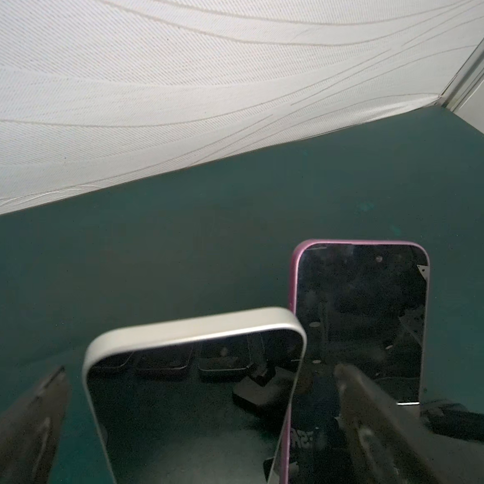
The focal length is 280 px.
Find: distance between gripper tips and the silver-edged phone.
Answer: 0.003 m.
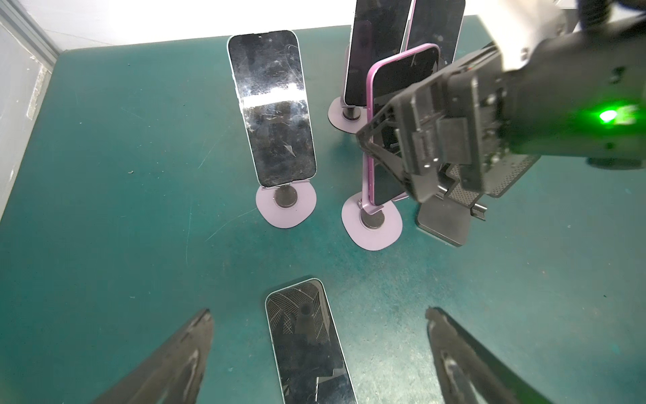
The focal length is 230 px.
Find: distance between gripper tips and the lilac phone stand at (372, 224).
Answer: 0.234 m.
